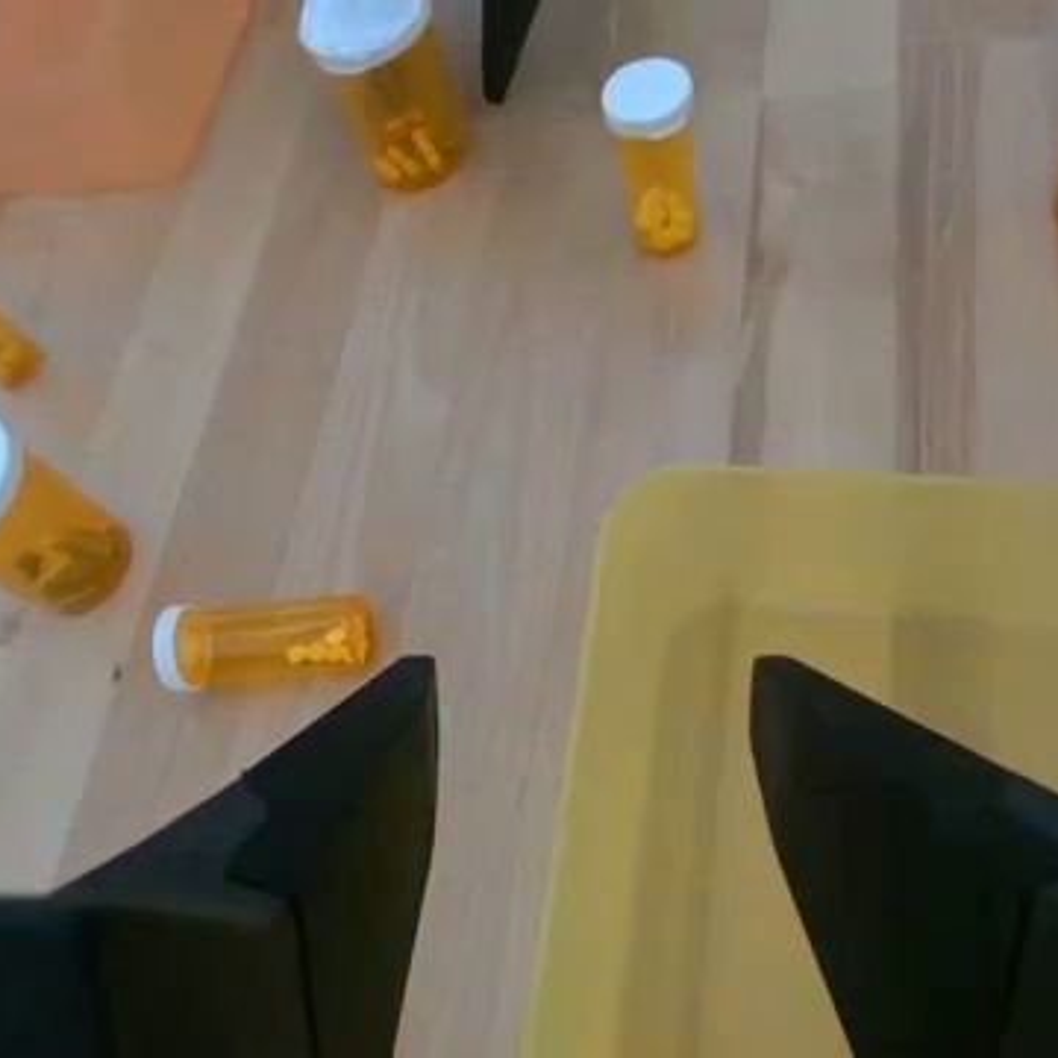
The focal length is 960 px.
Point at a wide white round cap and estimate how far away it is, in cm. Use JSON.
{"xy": [653, 86], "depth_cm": 27.6}
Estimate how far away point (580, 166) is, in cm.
35.3
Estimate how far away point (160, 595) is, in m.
0.318
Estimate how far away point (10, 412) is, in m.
0.370
